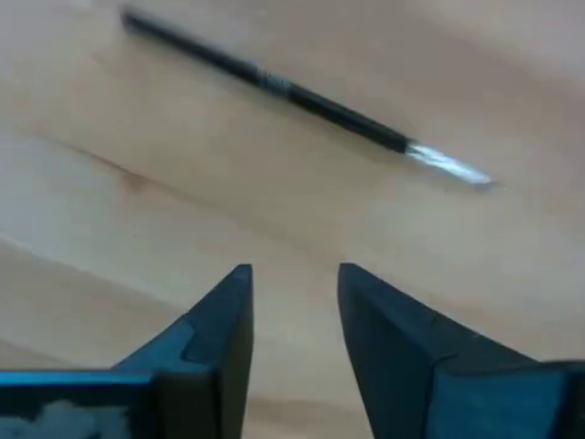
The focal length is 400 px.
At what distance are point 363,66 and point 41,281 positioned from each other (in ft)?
0.500

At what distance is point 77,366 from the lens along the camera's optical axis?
6.85 inches

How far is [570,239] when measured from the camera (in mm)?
164

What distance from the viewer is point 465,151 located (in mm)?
150

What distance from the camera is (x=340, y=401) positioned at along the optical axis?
186 millimetres

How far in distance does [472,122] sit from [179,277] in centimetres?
12.6

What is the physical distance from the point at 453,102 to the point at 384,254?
2.42 inches

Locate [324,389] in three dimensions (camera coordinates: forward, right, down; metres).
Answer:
(0.184, 0.014, 0.077)

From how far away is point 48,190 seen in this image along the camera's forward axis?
146mm

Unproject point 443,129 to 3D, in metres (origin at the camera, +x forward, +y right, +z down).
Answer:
(0.147, 0.054, -0.032)

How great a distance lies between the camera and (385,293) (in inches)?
3.40

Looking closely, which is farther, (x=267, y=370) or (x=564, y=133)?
(x=267, y=370)

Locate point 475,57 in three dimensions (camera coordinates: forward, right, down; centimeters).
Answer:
(13.9, 6.2, -5.5)

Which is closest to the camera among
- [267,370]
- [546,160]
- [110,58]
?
[110,58]

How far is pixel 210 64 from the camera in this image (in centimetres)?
13.5

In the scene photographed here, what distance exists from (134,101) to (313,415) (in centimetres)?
15.8

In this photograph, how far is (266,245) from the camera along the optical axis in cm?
15.9

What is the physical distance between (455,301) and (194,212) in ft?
0.372

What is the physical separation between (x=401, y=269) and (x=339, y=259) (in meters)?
0.026

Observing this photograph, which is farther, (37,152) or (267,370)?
(267,370)

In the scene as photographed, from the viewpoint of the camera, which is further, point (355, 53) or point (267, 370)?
point (267, 370)

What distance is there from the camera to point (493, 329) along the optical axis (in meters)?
0.176

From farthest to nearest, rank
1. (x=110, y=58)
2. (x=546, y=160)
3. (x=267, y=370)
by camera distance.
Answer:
(x=267, y=370) → (x=546, y=160) → (x=110, y=58)
